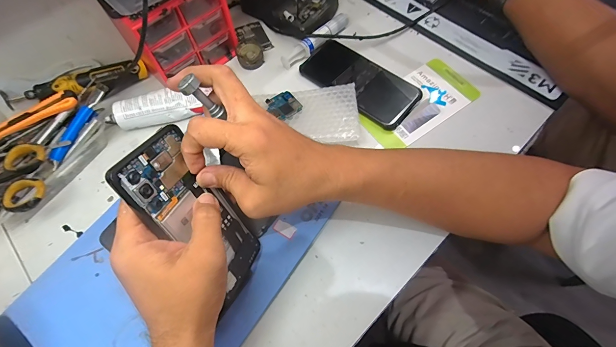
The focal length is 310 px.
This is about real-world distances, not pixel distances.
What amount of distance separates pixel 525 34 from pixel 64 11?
61.6 cm

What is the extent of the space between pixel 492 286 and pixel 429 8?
96.6 cm

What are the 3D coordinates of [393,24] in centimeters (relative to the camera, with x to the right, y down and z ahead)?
(13.8, -24.4, 49.8)

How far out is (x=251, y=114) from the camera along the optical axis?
250 mm

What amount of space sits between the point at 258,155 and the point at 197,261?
8.9 centimetres

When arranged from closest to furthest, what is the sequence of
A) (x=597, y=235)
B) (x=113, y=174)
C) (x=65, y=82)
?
(x=113, y=174)
(x=597, y=235)
(x=65, y=82)

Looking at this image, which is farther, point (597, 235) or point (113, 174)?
point (597, 235)

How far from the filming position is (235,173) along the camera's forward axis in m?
0.268

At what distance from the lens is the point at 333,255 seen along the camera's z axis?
0.341 meters

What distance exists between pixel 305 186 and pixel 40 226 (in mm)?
342

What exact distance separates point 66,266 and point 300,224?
0.264 m

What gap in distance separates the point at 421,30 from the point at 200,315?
498 mm

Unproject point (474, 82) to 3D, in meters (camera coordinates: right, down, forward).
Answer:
(0.236, -0.129, 0.438)

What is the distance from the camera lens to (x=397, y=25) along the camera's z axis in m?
0.494

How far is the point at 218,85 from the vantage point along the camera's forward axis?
253 mm

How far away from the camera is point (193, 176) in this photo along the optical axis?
0.268 metres

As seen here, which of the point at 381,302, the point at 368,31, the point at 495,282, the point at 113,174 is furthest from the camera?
the point at 495,282

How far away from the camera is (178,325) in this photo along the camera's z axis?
0.215 m

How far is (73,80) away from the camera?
38.9 centimetres

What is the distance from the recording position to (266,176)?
24.1 centimetres

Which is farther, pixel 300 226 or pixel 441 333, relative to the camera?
pixel 441 333

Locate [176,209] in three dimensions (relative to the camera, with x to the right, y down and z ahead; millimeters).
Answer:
(-108, 29, 250)

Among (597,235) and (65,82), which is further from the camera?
(65,82)
